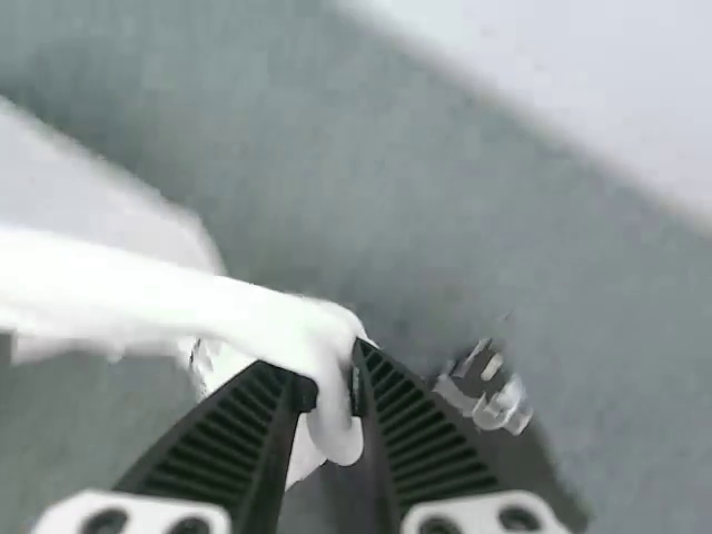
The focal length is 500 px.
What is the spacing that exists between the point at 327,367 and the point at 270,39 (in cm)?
38.8

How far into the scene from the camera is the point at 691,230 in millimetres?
585

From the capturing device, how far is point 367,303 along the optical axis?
0.40 metres

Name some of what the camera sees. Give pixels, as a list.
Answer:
- shirt (144, 294)

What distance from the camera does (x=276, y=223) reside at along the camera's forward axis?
1.270ft

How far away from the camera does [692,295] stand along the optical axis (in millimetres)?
551

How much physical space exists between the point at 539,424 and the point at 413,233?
19.3 cm

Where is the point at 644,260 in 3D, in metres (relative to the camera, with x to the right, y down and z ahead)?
(0.297, -0.007, 0.538)

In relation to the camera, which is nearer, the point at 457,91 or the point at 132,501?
the point at 132,501

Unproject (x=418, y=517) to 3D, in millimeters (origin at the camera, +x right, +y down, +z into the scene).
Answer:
(7, 36, 73)

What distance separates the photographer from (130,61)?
1.243 feet

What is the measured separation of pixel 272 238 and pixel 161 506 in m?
0.32

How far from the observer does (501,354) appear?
432mm

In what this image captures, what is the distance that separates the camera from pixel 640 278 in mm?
527

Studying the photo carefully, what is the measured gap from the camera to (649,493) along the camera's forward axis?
1.456 feet

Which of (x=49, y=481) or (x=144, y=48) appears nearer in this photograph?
(x=49, y=481)

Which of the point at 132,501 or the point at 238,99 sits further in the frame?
the point at 238,99

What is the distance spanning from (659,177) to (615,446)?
0.29m
